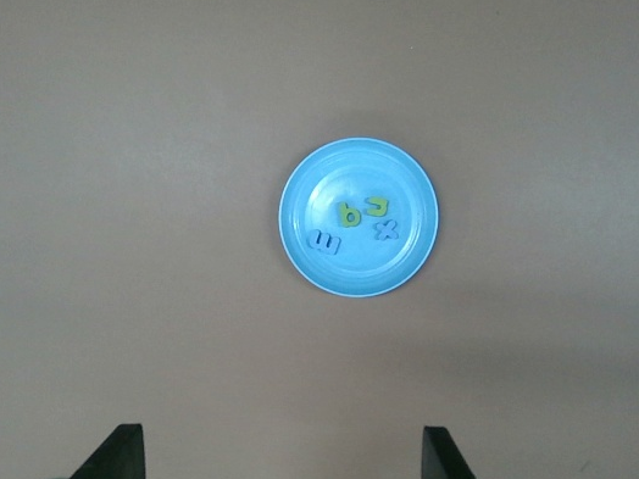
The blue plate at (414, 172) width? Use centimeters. 20.1
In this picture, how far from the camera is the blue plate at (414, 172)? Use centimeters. 58.8
